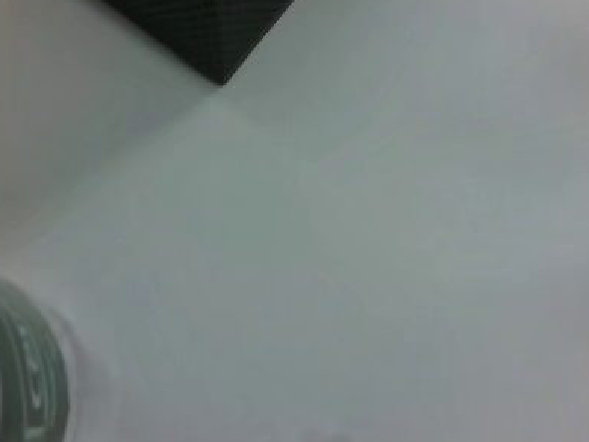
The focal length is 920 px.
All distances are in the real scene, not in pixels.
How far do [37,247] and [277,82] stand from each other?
0.241 feet

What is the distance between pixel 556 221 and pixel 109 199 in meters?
0.109

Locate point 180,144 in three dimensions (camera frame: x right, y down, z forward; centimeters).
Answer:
(-2.9, -1.9, 23.0)

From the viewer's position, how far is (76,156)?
0.228 meters

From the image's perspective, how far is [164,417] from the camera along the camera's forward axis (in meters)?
0.217

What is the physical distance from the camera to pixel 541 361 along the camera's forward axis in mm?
223

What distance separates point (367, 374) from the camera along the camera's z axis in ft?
0.723

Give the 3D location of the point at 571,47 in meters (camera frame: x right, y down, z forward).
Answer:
(0.069, -0.044, 0.239)

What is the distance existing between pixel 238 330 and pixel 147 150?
0.166 ft

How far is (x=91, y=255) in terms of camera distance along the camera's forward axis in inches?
8.80

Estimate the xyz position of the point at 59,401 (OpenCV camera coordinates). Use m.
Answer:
(-0.047, 0.036, 0.182)

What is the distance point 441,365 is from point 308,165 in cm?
5.7

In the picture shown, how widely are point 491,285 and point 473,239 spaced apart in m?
0.012

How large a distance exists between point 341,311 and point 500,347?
3.8cm

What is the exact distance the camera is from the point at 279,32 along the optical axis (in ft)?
0.777

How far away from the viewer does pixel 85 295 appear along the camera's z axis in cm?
22.1

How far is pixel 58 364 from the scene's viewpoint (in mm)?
186

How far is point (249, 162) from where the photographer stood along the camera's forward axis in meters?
0.230
